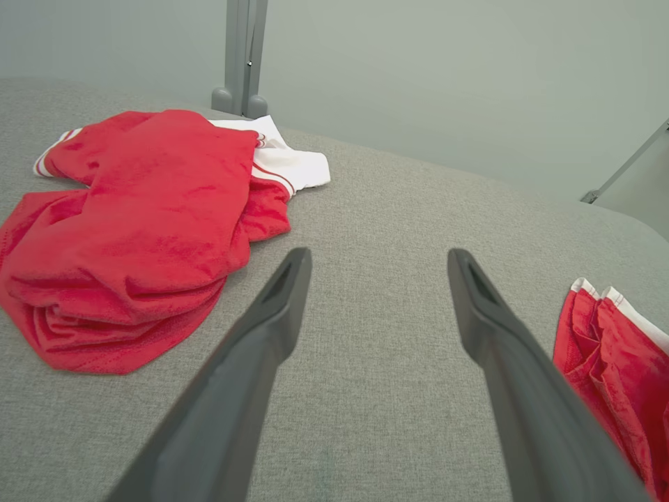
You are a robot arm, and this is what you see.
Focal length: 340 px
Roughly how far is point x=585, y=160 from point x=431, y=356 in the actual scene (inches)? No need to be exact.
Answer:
33 in
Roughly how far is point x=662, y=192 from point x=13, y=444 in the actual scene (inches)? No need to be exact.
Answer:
111 in
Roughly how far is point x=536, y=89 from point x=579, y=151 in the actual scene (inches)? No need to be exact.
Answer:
9 in
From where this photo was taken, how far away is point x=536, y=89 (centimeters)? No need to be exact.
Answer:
66 cm
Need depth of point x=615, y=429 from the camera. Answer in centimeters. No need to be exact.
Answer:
23 cm
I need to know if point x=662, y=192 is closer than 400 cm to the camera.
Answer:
yep
